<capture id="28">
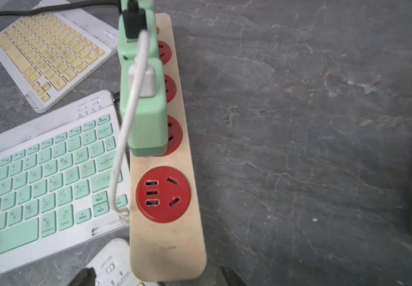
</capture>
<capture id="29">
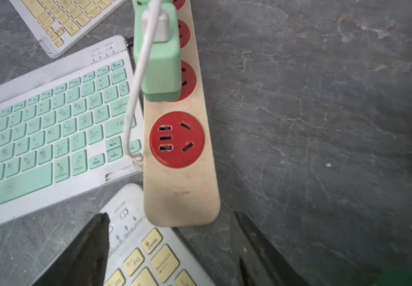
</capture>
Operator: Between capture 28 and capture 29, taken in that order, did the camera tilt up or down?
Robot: down
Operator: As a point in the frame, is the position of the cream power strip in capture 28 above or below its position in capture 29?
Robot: below
